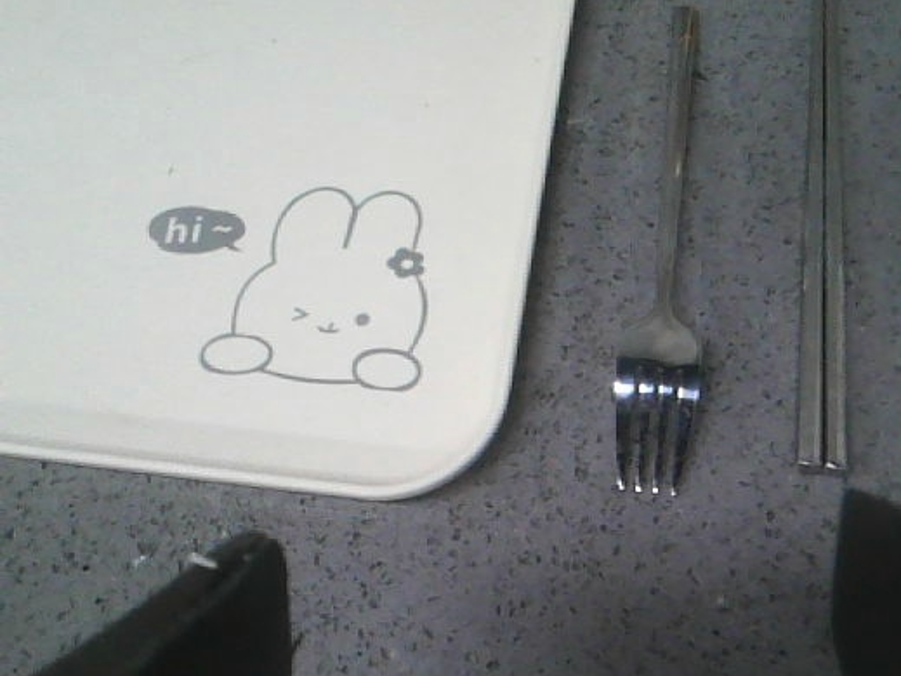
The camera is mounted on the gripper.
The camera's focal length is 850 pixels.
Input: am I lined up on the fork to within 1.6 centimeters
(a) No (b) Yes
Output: (a)
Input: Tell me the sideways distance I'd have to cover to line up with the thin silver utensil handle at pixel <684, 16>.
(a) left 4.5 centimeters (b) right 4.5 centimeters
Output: (b)
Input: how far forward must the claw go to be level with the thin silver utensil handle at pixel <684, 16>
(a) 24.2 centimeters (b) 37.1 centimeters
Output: (a)
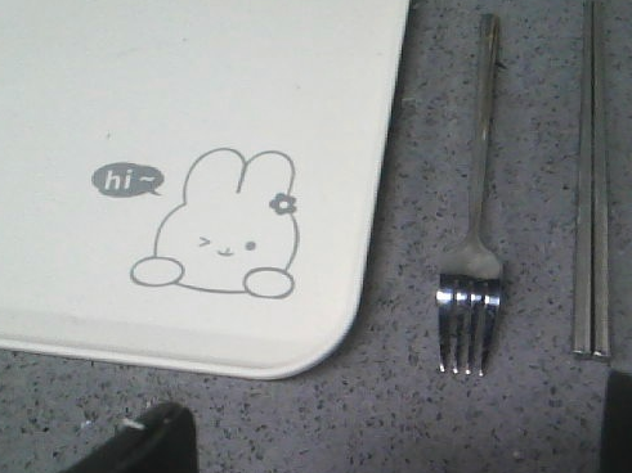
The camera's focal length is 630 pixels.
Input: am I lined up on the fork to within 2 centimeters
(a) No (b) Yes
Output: (a)
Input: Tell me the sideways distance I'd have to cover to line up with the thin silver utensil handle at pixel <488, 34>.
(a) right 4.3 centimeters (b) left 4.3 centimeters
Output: (a)
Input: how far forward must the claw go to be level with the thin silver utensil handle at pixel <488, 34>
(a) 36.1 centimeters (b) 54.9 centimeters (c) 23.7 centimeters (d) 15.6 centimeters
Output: (c)
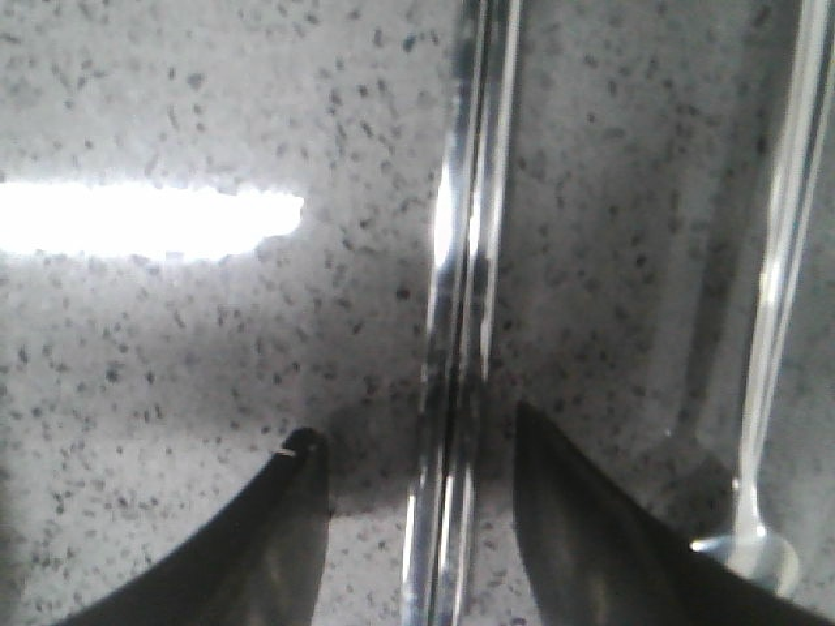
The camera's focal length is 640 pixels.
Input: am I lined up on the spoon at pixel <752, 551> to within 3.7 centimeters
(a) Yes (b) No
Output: (b)
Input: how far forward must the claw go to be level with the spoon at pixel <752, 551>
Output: 1.5 centimeters.
